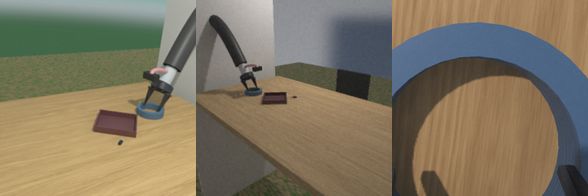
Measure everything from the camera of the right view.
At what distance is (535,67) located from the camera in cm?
11.4

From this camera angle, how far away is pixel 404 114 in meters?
0.134

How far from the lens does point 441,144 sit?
0.450 feet

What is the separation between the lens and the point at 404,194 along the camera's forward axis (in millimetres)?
138

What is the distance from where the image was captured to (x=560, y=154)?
0.140m

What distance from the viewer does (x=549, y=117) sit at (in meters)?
0.142

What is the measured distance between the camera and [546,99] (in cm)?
13.7
